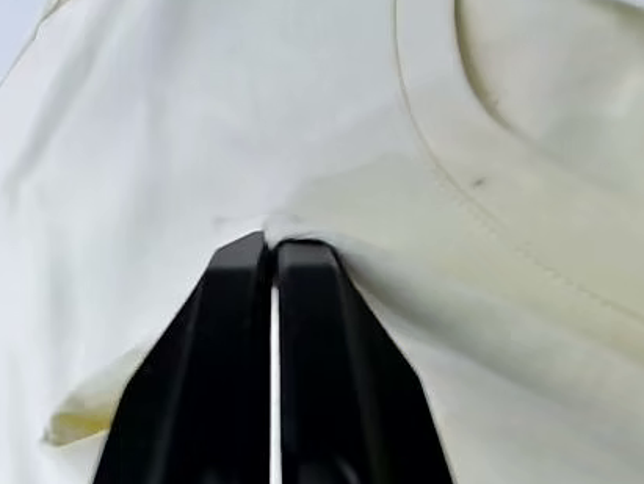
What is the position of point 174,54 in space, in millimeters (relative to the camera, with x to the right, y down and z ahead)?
(-61, -78, 194)

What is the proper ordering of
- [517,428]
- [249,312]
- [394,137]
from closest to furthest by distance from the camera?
[249,312], [517,428], [394,137]

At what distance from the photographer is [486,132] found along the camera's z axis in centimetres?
11.2

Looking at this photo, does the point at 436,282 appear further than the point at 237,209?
No

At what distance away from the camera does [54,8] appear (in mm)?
271

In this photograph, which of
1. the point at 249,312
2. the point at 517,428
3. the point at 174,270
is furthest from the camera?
the point at 174,270

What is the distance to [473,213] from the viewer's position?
0.11m

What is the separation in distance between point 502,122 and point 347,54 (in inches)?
2.22

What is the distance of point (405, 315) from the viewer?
0.10 metres

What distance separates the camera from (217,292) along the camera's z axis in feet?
0.24

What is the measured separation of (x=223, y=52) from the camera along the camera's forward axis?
17.8cm

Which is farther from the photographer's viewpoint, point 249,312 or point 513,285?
point 513,285

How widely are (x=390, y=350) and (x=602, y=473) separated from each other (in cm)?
5.2

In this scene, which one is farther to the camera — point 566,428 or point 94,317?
point 94,317

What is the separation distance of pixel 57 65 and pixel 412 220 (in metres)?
0.24

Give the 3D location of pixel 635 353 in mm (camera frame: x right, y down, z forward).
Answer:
(56, 20, 87)

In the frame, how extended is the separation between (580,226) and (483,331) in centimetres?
2.9

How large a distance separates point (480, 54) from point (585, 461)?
0.09m

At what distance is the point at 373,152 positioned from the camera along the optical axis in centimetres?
13.2

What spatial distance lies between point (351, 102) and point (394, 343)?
0.302 ft

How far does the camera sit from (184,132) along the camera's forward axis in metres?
0.18

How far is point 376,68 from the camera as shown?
137 mm

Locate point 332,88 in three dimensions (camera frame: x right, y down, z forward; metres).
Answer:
(0.003, -0.048, 0.146)
